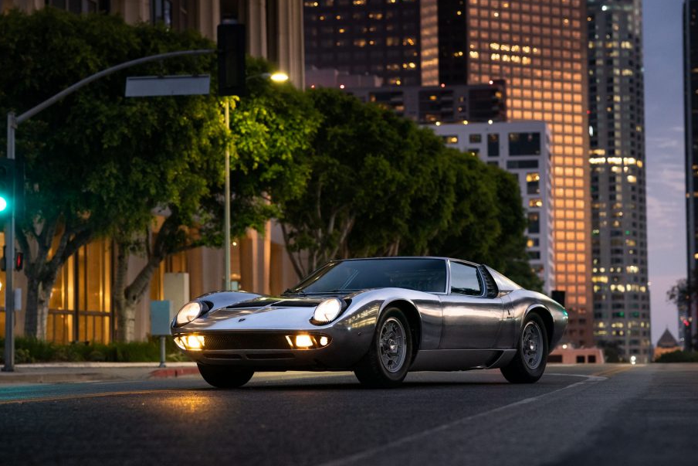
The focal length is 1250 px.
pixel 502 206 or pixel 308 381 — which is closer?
pixel 308 381

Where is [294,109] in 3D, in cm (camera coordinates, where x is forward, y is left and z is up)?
(3792, 165, 375)

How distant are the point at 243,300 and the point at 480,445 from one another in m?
6.61

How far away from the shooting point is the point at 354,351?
11.4 metres

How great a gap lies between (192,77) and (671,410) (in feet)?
47.8

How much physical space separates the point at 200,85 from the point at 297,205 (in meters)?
27.0

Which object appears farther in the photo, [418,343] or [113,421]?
[418,343]

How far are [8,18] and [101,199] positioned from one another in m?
5.33

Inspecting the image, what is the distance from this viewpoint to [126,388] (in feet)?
47.5

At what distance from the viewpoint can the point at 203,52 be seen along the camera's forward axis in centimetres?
2276

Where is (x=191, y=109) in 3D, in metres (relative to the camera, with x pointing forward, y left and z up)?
(31.02, 3.92, 3.07)

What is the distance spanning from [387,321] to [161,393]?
2218 mm

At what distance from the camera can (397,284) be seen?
12.7m

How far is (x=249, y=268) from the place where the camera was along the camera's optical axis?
66135mm

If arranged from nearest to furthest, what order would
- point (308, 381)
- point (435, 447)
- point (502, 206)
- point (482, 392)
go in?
point (435, 447) < point (482, 392) < point (308, 381) < point (502, 206)

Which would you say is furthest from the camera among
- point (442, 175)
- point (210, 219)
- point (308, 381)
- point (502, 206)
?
point (502, 206)

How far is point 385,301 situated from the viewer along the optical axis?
11678mm

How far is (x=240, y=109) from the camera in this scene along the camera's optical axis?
37140mm

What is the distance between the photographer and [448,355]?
12.6 metres

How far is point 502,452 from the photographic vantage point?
560 cm

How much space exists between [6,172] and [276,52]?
53120mm

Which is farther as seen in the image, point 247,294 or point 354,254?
point 354,254

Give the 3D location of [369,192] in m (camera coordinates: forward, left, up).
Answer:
(46.81, -0.77, 1.51)
